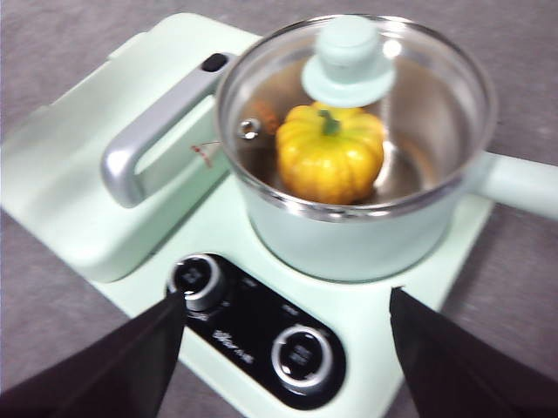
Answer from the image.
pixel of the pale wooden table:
Not in frame
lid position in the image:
(349, 65)
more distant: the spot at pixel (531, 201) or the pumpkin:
pumpkin
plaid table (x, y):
Not in view
